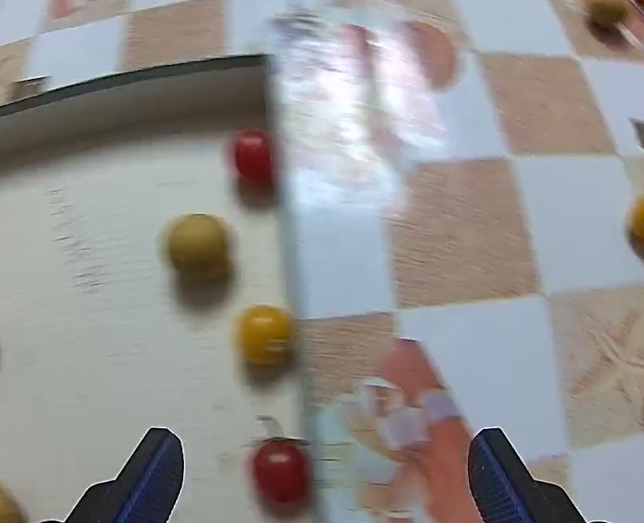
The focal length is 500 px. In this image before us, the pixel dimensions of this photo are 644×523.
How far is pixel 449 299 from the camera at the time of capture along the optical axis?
194 mm

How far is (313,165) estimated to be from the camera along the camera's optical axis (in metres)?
0.22

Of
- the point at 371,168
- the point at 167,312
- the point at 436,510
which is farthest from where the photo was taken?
the point at 371,168

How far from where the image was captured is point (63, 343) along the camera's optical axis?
0.607ft

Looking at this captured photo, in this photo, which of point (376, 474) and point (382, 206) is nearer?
point (376, 474)

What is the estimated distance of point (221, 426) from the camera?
6.93 inches

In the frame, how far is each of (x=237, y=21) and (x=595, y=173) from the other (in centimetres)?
20.3

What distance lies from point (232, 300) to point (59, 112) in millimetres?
124

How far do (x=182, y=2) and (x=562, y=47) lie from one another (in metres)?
0.22

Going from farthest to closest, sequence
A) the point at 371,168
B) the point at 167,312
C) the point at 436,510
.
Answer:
1. the point at 371,168
2. the point at 167,312
3. the point at 436,510

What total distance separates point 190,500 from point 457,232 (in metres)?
0.15

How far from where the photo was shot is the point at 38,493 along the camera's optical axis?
16.4cm

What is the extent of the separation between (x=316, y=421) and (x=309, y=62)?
0.17 m

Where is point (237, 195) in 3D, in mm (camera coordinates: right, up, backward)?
(-36, 28, -209)

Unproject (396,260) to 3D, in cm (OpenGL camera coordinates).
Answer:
(3.0, 0.0, -20.0)

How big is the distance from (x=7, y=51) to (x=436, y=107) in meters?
0.26

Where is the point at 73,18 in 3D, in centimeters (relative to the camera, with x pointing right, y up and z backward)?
(-15.6, 15.7, -26.0)

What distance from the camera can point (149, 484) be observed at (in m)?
0.09

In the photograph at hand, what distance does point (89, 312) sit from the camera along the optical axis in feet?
0.62

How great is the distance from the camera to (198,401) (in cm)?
17.9

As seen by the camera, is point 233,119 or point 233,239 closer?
point 233,239

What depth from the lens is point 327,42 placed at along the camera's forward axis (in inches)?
9.49
